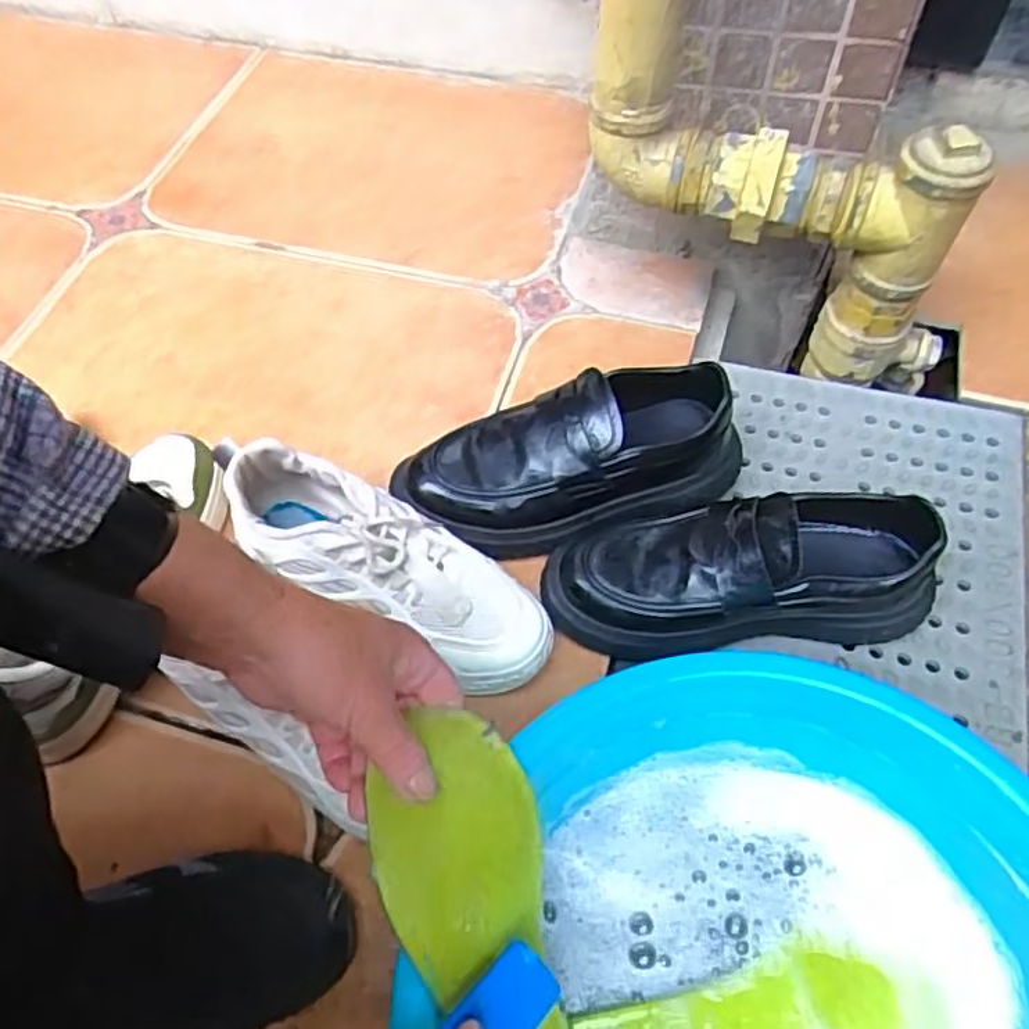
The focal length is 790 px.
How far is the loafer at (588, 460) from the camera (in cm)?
62.1
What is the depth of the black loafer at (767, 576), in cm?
56.7
